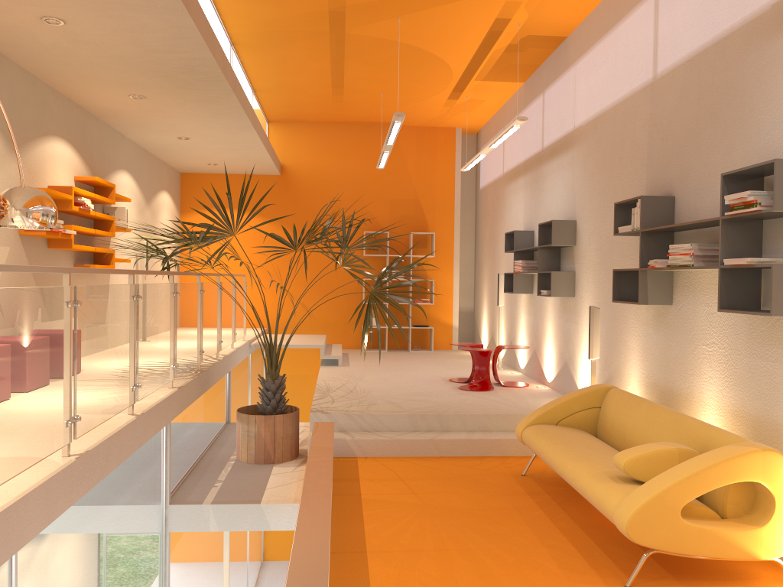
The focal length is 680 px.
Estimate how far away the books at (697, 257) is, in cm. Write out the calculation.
Endpoints: (669, 257), (718, 257)
Actual size ≈ 31.5 cm
Size in pixels = 718 − 669 = 49 px
Distance from the camera = focal length × actual size / size in pixels = 680 × 31.5 / 49 = 437.1 cm
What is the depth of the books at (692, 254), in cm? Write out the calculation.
Endpoints: (667, 255), (717, 254)
Actual size ≈ 32.1 cm
Size in pixels = √((717 − 667)² + (255 − 254)²) = 50 px
Distance from the camera = focal length × actual size / size in pixels = 680 × 32.1 / 50 = 436.6 cm
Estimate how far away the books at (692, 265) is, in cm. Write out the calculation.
Endpoints: (666, 266), (718, 264)
Actual size ≈ 33.1 cm
Size in pixels = √((718 − 666)² + (266 − 264)²) = 52 px
Distance from the camera = focal length × actual size / size in pixels = 680 × 33.1 / 52 = 432.8 cm
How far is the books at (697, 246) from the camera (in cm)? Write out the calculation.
Endpoints: (669, 245), (718, 246)
Actual size ≈ 31.5 cm
Size in pixels = √((718 − 669)² + (246 − 245)²) = 49 px
Distance from the camera = focal length × actual size / size in pixels = 680 × 31.5 / 49 = 437.1 cm
